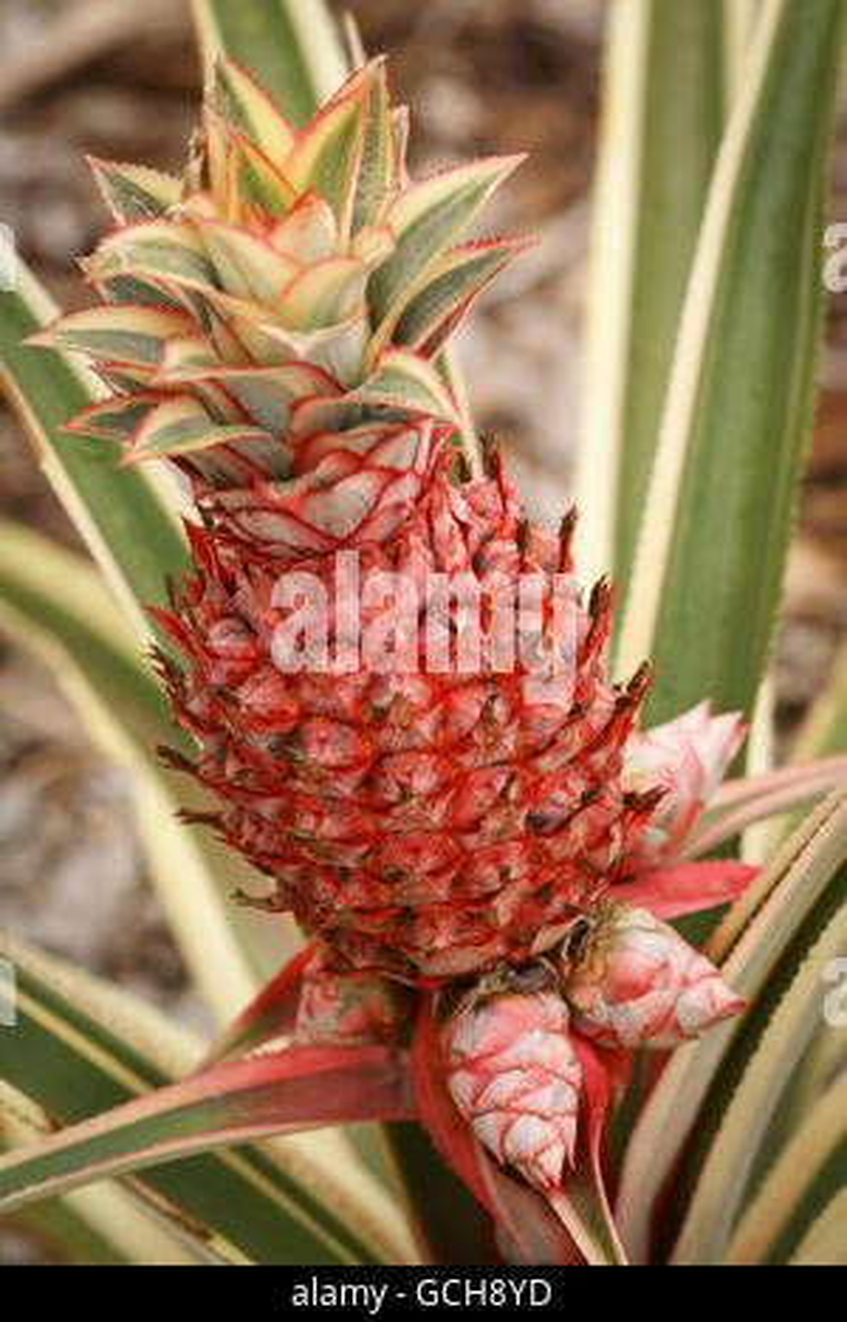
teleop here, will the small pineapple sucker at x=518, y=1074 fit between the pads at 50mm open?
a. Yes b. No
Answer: a. Yes
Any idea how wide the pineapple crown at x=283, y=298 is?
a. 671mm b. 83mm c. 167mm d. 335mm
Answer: b. 83mm
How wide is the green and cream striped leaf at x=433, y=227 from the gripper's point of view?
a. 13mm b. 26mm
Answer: a. 13mm
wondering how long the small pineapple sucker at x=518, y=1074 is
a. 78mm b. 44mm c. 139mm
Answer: b. 44mm
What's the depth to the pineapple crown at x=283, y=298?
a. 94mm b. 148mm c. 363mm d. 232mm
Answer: c. 363mm
